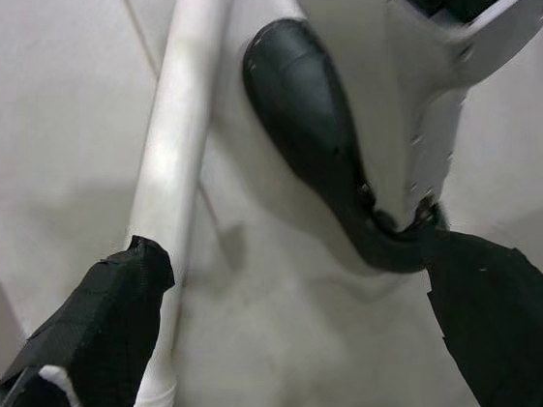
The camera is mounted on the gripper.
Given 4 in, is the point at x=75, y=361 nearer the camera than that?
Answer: Yes
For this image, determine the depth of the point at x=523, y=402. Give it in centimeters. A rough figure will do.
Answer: 7
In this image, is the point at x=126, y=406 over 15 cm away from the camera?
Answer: No
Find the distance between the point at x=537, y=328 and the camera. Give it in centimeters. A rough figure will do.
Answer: 7
